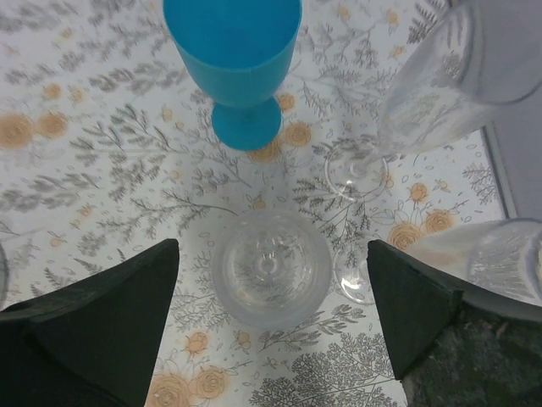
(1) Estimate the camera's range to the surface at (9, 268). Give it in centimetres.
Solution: about 32.3 cm
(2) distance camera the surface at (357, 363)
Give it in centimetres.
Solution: about 32.4 cm
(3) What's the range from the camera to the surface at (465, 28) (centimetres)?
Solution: about 15.2 cm
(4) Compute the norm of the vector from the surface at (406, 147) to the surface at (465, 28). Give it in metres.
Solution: about 0.075 m
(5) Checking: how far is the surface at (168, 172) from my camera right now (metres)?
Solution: about 0.346 m
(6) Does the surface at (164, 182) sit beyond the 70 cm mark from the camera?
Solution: no
